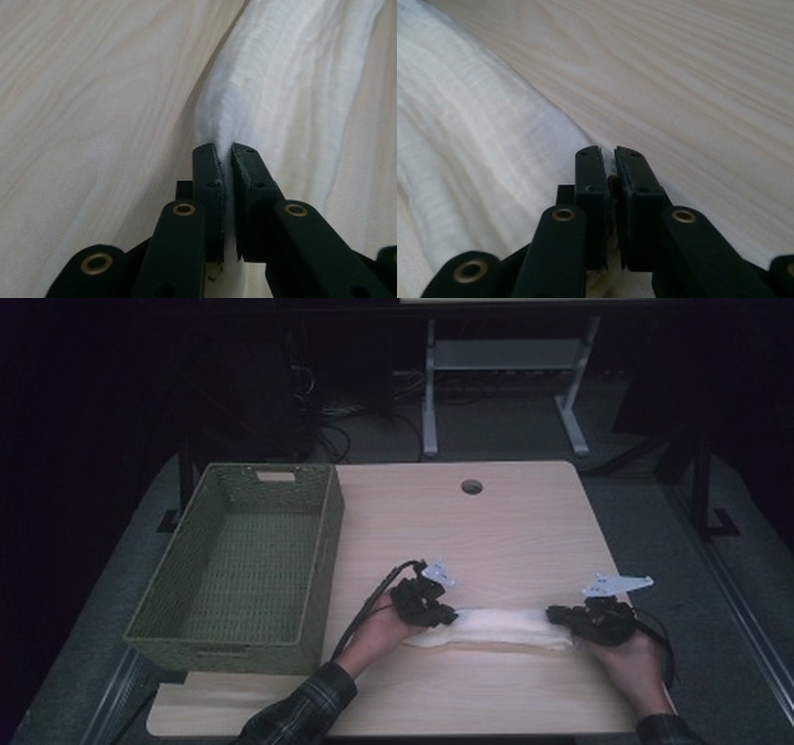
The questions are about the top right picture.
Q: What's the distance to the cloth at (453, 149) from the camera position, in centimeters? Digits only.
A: 11.4
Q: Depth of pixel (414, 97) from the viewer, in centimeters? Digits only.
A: 13.7
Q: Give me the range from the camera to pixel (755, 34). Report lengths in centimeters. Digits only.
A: 16.5
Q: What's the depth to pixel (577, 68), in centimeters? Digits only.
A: 15.7
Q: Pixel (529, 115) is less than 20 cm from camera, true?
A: Yes
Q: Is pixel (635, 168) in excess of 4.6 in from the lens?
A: No
